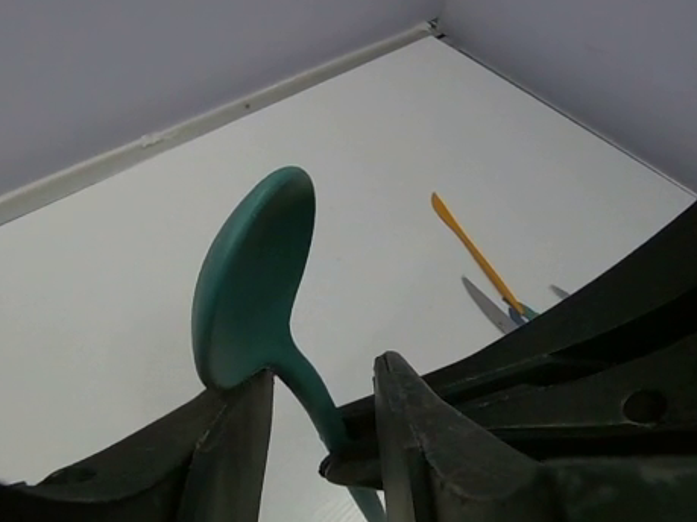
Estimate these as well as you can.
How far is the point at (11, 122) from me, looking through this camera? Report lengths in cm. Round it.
58cm, roughly.
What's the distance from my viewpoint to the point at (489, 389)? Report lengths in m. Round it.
Roughly 0.14m.
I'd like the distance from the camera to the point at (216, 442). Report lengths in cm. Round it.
Roughly 9cm.
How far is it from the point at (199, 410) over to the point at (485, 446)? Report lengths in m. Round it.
About 0.05m apart.
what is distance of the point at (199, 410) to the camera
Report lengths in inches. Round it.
About 4in from the camera.
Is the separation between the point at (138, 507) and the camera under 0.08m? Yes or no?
yes
